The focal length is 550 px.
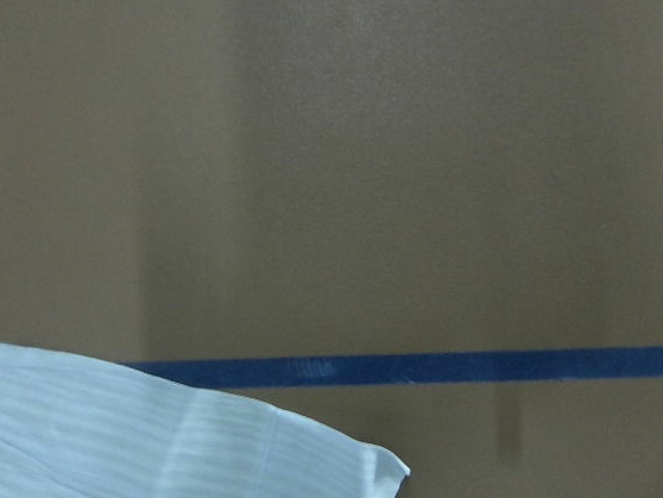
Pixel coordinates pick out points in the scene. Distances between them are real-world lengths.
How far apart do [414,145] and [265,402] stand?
99mm

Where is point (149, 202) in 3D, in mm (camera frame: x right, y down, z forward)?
(-62, -16, 187)

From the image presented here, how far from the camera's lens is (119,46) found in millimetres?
187

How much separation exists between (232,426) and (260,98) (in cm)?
11.0

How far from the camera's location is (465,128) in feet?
0.587

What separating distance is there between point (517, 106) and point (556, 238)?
0.146 feet

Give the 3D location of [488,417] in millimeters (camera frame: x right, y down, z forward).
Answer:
(52, 56, 179)

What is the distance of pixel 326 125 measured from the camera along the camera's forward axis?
0.182 metres

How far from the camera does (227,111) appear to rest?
0.185m

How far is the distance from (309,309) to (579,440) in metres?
0.098

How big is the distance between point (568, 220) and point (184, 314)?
0.428 ft

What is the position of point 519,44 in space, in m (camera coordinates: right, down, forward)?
(0.061, -0.066, 0.178)

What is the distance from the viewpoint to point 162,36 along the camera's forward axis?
0.186 meters

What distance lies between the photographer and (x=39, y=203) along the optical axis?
190 millimetres

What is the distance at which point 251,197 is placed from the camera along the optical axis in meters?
0.184

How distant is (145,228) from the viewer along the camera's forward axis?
7.36 inches

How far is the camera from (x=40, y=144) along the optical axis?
0.622 feet

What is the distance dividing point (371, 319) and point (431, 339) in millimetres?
21
